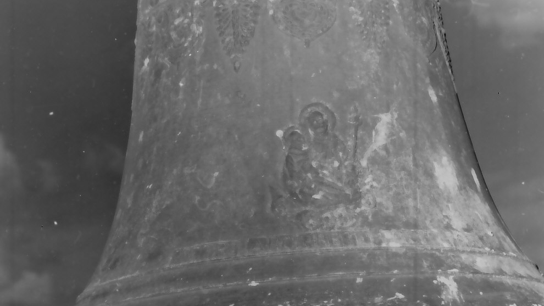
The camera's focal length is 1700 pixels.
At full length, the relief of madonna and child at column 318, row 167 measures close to 0.11 metres.
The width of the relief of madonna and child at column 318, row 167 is 0.07 metres.
